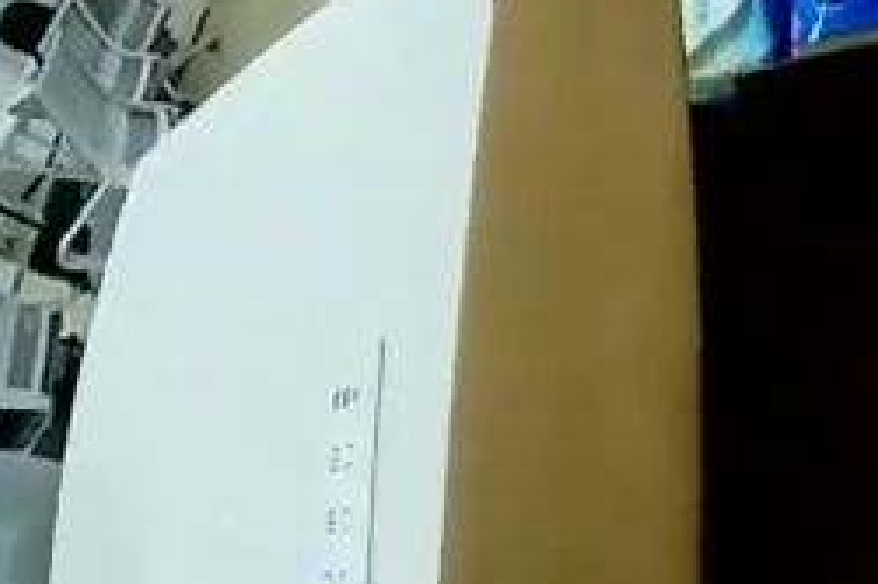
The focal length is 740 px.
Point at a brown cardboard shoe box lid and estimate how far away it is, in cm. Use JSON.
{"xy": [575, 442], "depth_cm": 11.6}
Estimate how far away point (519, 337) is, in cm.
12.3
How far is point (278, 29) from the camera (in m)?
2.863
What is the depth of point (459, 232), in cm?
48.3
